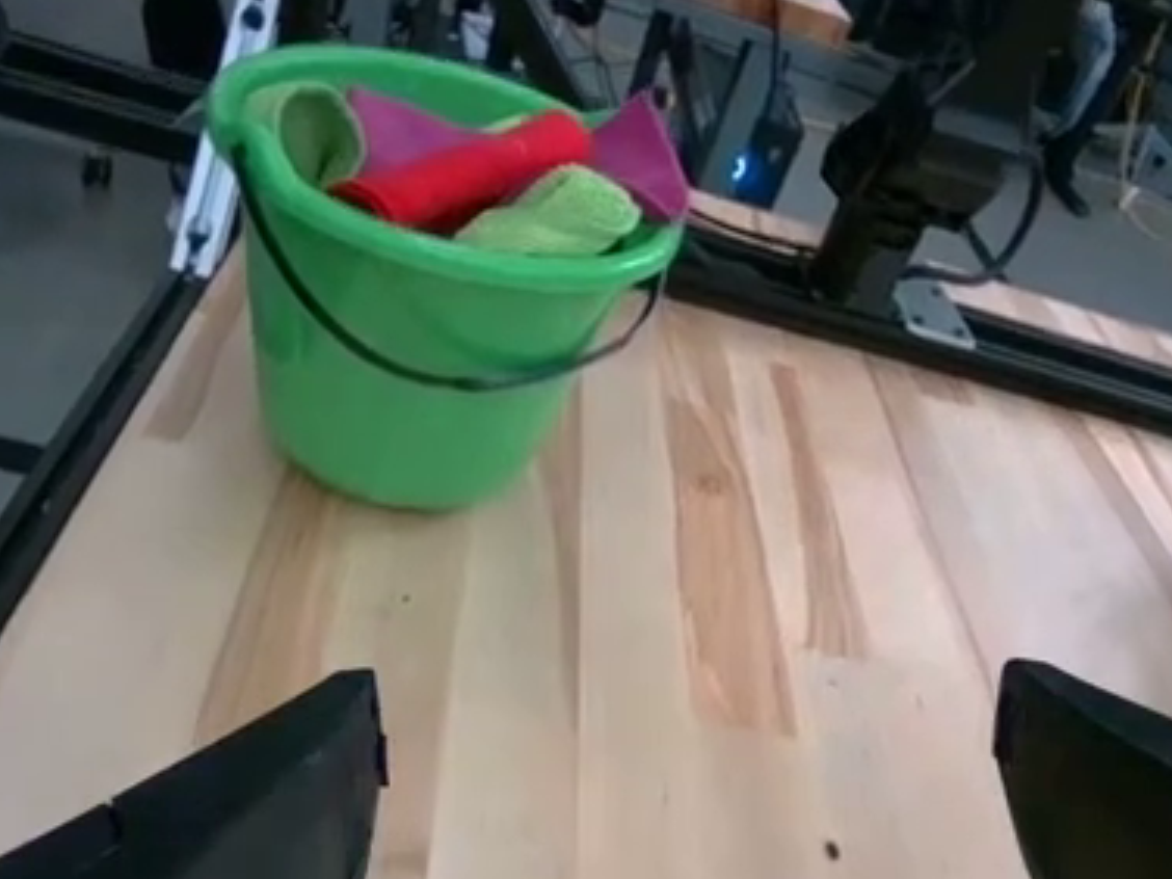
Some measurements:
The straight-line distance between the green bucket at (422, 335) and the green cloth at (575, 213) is 6.2 centimeters.
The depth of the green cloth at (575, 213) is 32.4 centimeters.
